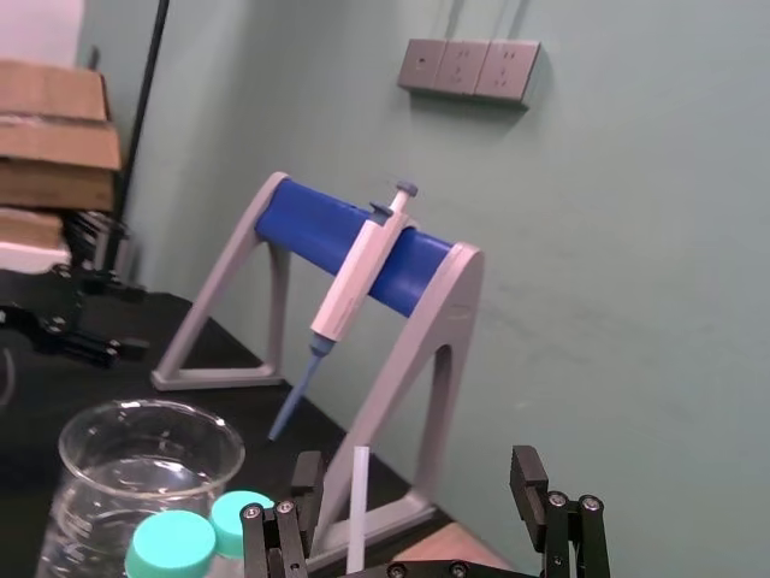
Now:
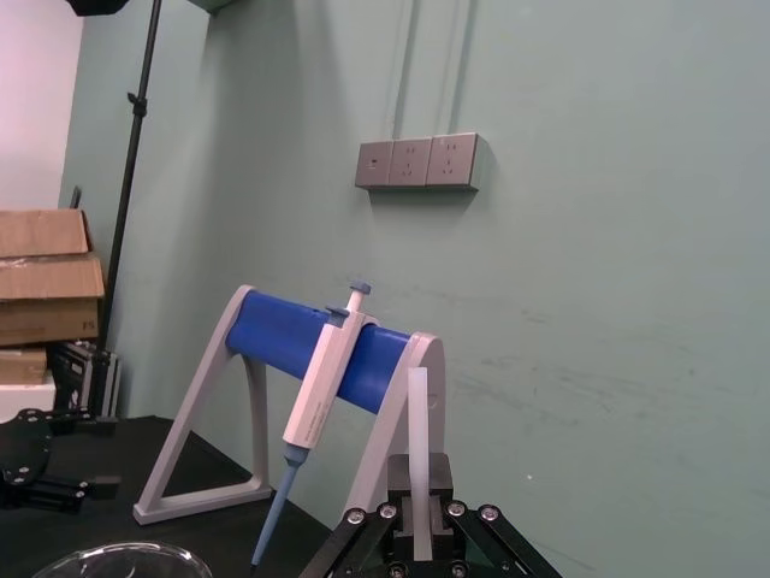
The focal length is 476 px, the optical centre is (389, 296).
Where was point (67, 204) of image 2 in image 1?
[84, 63]
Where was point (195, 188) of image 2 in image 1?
[223, 65]
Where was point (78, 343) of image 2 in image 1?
[92, 214]
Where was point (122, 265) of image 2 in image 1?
[140, 139]
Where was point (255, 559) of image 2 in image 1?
[272, 434]
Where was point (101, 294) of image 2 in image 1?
[117, 167]
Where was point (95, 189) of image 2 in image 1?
[115, 52]
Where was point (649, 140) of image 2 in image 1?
[729, 75]
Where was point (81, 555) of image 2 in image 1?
[118, 405]
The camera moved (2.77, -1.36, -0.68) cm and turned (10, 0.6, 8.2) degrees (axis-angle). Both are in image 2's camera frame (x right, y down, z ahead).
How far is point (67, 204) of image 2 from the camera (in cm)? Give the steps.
In image 1: (84, 63)
Lens distortion: small
Without the rotation = (84, 63) rotated by (-10, -0.6, -8.2) degrees = (72, 200)
Disparity in x = 72 - 67 = 5 px, too small to triangulate
Depth ≈ 216.5 cm
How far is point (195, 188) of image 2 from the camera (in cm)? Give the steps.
In image 1: (223, 65)
Lens distortion: small
Without the rotation = (223, 65) rotated by (-10, -0.6, -8.2) degrees = (204, 184)
Disparity in x = 204 - 195 = 9 px, too small to triangulate
Depth ≈ 140.5 cm
